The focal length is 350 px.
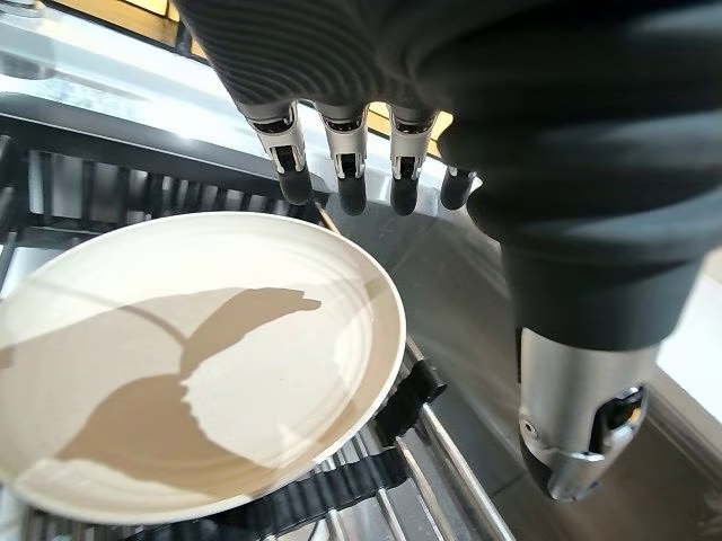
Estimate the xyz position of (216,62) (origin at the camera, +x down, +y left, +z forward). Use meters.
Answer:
(-0.050, 0.033, 0.077)

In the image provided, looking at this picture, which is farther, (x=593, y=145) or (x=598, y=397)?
(x=598, y=397)

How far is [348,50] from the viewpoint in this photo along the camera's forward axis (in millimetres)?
64

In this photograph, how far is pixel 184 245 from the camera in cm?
23.3

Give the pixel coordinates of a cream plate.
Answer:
(203, 360)

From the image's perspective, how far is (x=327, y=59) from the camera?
2.65 inches

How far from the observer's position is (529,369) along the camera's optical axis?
77 millimetres

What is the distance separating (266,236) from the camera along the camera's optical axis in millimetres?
245

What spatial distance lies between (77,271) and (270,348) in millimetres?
116

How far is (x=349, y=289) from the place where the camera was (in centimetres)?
22.8

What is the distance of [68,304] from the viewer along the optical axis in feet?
0.630

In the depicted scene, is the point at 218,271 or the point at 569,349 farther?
the point at 218,271

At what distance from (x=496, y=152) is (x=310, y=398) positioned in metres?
0.154

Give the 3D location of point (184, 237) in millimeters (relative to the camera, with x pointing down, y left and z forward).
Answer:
(-36, 122, 233)

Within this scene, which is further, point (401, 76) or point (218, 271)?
point (218, 271)

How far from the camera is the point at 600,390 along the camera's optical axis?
0.225 ft

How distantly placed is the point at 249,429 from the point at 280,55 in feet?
0.504

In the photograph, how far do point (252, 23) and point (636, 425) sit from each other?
0.366ft
